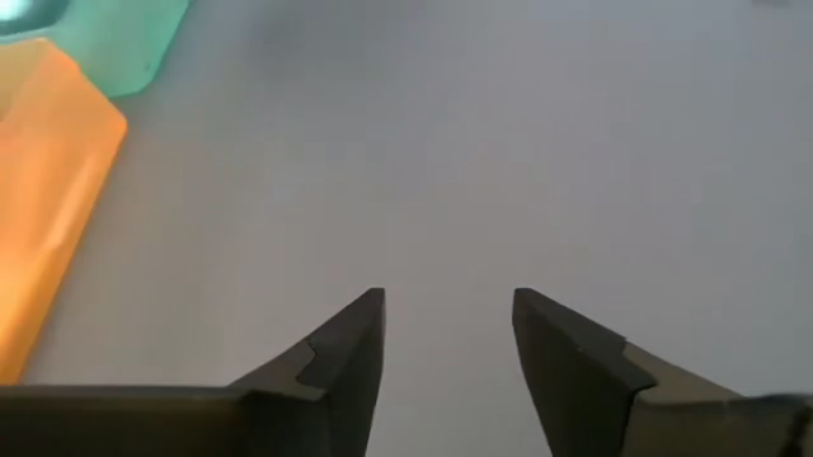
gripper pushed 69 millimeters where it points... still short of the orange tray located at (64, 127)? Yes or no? yes
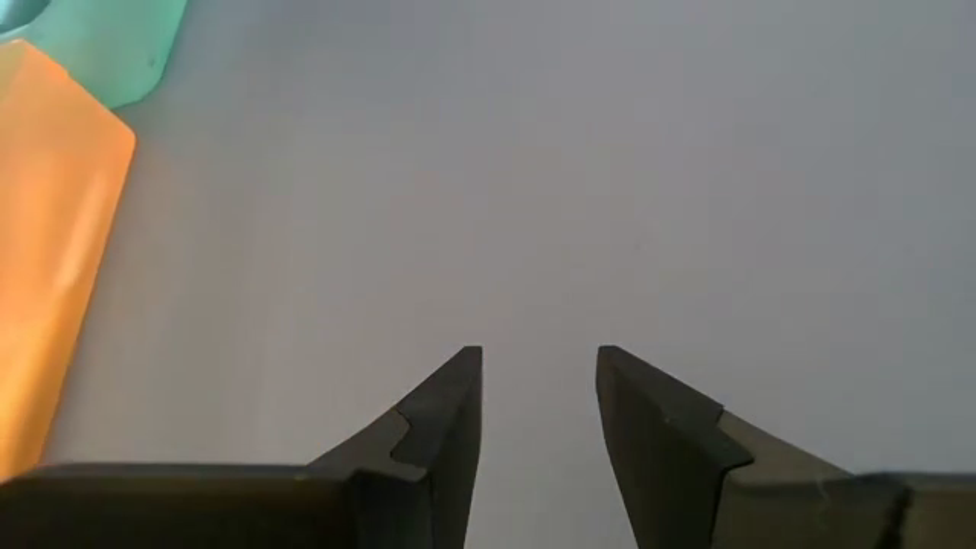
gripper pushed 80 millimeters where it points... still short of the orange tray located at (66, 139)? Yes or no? yes
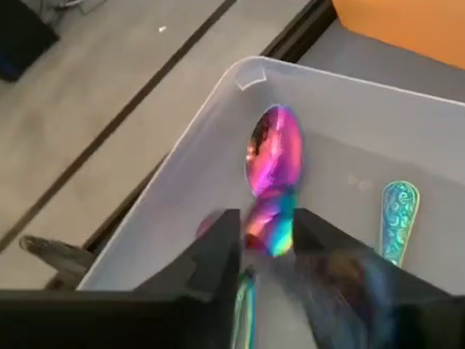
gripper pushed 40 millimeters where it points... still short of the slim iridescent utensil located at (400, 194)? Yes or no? yes
